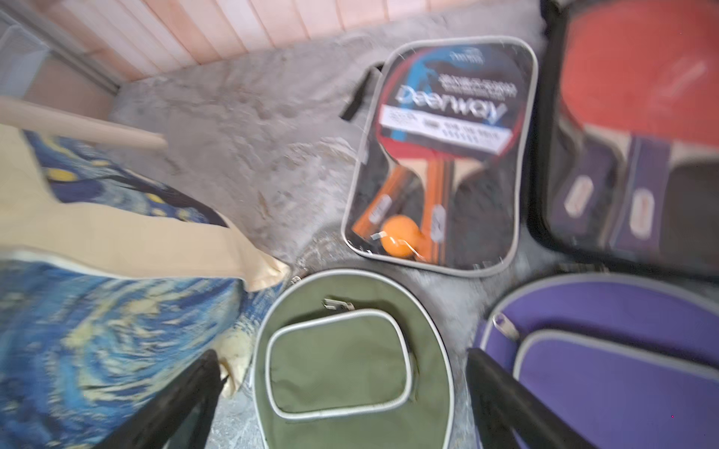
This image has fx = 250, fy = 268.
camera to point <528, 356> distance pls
About 20 centimetres from the camera.
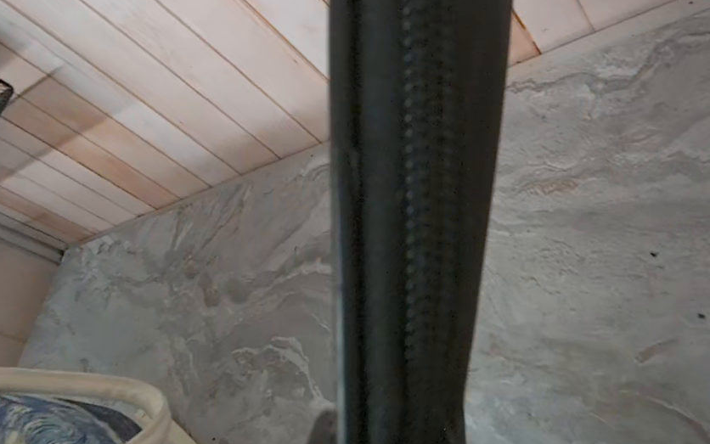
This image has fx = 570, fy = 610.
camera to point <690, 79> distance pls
About 37 centimetres from the camera.
